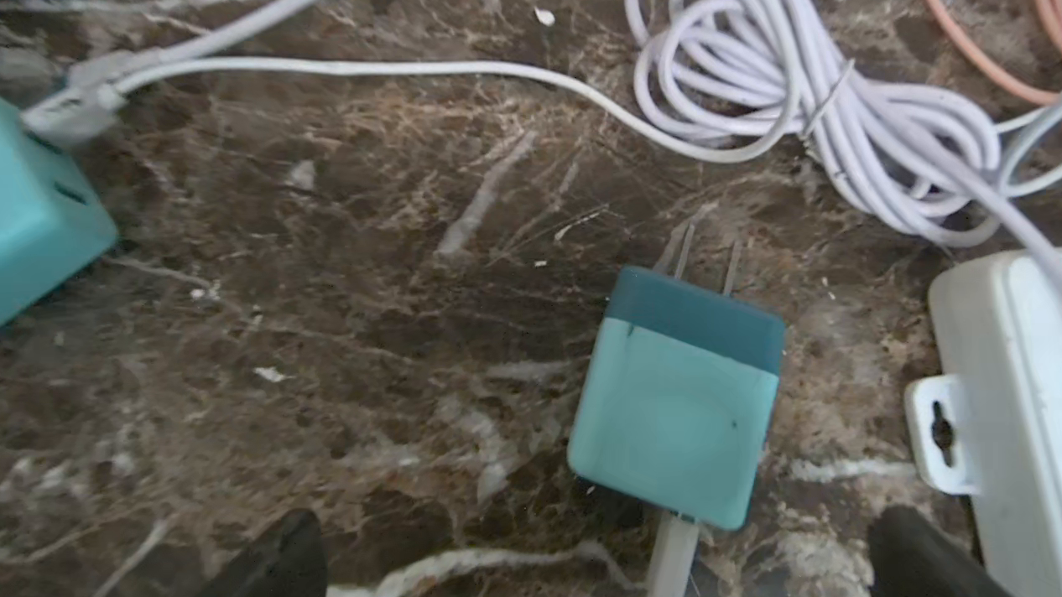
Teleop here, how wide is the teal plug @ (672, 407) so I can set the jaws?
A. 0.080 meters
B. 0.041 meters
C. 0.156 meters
B
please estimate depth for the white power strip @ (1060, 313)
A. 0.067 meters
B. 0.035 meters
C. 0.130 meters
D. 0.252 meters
C
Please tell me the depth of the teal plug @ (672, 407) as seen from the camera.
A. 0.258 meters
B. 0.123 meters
B
